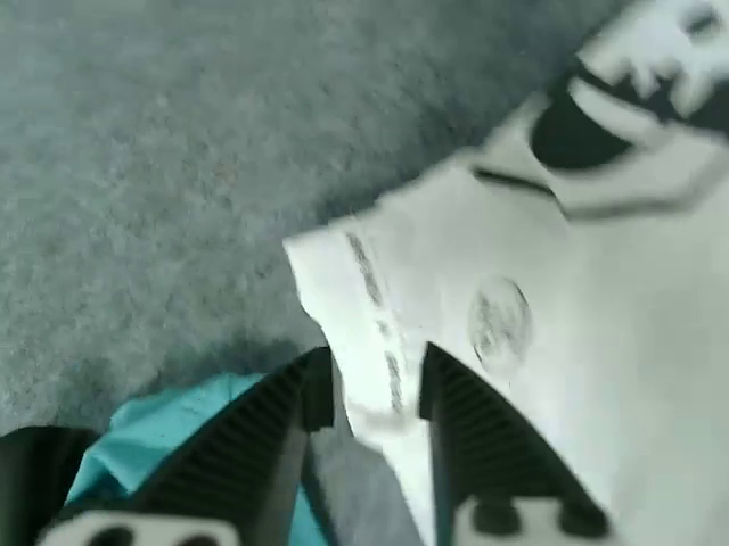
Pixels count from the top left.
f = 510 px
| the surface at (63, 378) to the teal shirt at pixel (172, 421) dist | 0.100 m |
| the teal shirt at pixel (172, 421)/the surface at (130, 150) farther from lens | the surface at (130, 150) |
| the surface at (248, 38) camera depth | 0.238 m |
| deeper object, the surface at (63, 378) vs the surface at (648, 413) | the surface at (63, 378) |
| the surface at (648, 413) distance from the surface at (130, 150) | 0.258 m |
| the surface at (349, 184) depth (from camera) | 0.224 m |
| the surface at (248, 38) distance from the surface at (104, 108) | 0.088 m |
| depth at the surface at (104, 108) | 0.265 m |
